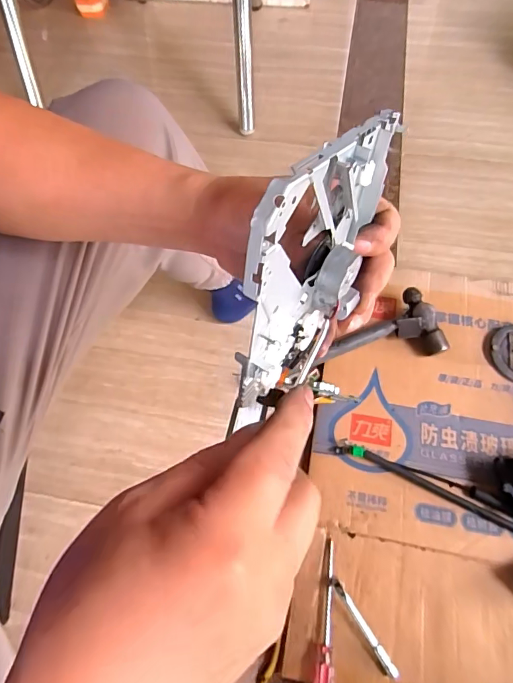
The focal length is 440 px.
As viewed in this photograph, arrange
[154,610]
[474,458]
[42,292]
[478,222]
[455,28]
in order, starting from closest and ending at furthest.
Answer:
[154,610] → [42,292] → [474,458] → [478,222] → [455,28]

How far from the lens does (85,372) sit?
2.661ft

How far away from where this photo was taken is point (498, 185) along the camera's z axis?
0.907 meters

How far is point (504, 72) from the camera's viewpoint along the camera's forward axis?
1073mm

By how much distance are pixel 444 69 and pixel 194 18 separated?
0.770m

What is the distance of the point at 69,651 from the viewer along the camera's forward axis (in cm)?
14.6

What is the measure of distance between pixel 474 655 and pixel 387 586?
120 mm

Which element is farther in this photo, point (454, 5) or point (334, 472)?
point (454, 5)

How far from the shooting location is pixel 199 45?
121.7cm

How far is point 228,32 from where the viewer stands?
1191 mm

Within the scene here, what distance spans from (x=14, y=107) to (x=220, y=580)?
0.332 m

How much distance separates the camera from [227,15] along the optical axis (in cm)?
123.3

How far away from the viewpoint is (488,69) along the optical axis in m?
1.088

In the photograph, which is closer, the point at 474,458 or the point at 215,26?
the point at 474,458

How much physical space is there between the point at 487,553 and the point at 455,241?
1.793 ft

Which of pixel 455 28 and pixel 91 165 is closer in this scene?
pixel 91 165

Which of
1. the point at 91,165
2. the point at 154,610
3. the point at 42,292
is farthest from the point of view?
the point at 42,292

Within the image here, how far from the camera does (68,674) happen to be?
0.144m

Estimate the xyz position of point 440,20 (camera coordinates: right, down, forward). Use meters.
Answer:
(0.555, -0.972, 1.190)

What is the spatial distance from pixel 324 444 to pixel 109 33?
1.329 meters

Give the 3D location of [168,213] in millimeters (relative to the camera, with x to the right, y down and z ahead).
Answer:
(-57, -86, 285)

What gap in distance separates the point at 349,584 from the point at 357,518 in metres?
0.081

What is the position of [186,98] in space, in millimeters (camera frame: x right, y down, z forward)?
(-182, -642, 1095)
